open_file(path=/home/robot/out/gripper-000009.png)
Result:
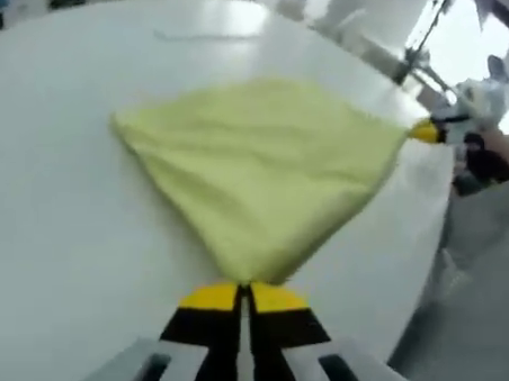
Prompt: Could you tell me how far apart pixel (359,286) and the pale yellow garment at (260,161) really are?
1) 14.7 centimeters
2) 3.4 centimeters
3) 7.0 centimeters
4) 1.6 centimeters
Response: 1

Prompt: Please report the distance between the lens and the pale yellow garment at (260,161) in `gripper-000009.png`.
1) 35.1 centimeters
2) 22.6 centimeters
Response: 2

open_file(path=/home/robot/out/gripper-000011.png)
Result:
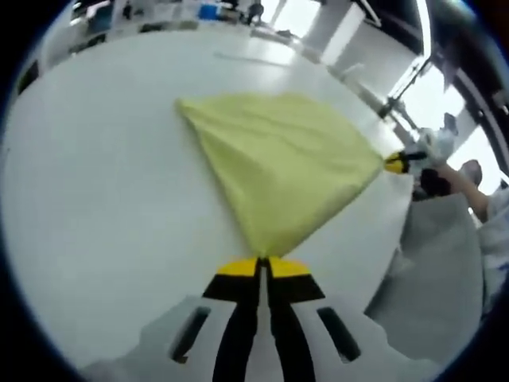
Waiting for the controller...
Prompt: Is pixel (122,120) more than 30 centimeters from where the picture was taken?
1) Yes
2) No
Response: 2

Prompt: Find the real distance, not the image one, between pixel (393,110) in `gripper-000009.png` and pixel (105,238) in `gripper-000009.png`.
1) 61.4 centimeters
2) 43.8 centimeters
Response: 1

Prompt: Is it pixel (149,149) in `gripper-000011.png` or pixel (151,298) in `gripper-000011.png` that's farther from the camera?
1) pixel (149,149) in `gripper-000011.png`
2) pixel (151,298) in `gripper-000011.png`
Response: 1

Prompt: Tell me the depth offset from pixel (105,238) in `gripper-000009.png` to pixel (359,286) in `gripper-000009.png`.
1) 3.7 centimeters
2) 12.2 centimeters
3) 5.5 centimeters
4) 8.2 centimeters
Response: 1

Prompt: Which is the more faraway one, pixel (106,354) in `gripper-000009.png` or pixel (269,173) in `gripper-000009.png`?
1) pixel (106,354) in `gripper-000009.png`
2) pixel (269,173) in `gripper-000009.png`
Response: 2

